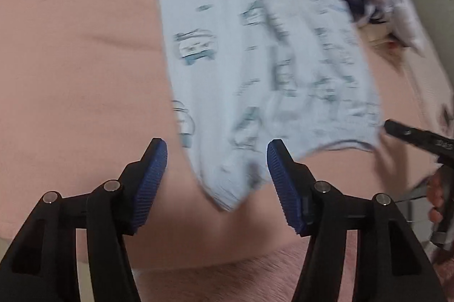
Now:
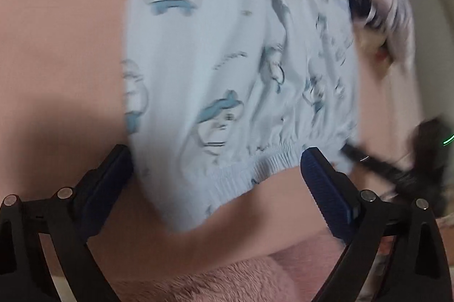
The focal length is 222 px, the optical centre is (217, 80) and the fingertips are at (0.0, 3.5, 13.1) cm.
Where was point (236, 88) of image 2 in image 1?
[256, 104]
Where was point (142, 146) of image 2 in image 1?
[195, 156]
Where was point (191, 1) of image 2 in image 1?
[210, 49]
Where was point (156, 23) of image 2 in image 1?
[189, 71]
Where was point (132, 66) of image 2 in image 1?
[179, 104]
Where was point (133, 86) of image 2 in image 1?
[182, 117]
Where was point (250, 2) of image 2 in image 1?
[253, 39]
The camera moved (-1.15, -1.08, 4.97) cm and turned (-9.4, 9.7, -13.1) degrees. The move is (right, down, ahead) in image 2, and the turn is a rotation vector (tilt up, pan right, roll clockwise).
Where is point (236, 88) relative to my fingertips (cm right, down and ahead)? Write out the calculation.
In image 1: (256, 104)
Lens distortion: too large to triangulate
Estimated depth ≈ 16.0 cm
Right of the camera = (x - centre x) · depth / focal length = (236 - 217) · 16.0 / 222 = 1.4 cm
Down from the camera = (y - centre y) · depth / focal length = (88 - 80) · 16.0 / 222 = 0.6 cm
Offset = (right, down, depth) - fingertips = (1.4, 0.6, 16.0) - (0.0, 3.5, 13.1) = (1.4, -2.9, 2.9) cm
If I closed now, would that point be between the fingertips? no
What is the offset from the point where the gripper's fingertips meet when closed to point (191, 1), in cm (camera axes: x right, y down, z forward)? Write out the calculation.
In image 1: (210, 49)
Lens distortion: small
With the camera's turn undone = (210, 49) rotated by (9.4, -9.7, 13.1) degrees = (183, 5)
Shift in x = 183 - 191 = -8 px, too small to triangulate
Estimated depth ≈ 15.3 cm
Right of the camera ≈ -1.9 cm
Down from the camera ≈ -5.8 cm
Offset = (right, down, depth) - fingertips = (-1.9, -5.8, 15.3) - (0.0, 3.5, 13.1) = (-1.9, -9.3, 2.2) cm
If I closed now, would that point be between the fingertips? no
